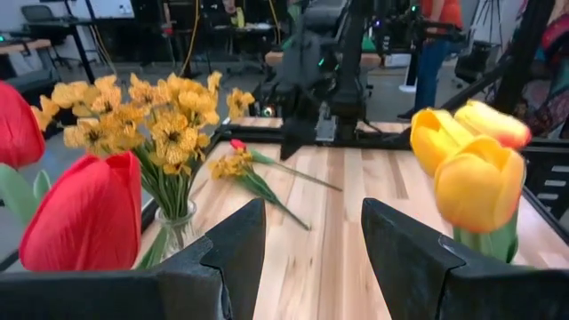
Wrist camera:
<question>Compute the lateral displacement of the red tulip at <82, 235> from the center of the fingertips. Round it. Reply in plain English.</question>
<answer>It's 7 cm to the left.</answer>
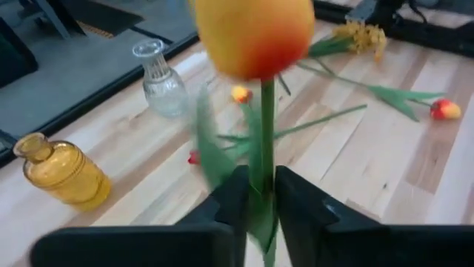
<question>Compute the lateral displacement of the yellow bottle at <60, 170> from the center of the fingertips. Round it. Reply in plain English.</question>
<answer>It's 23 cm to the left.</answer>
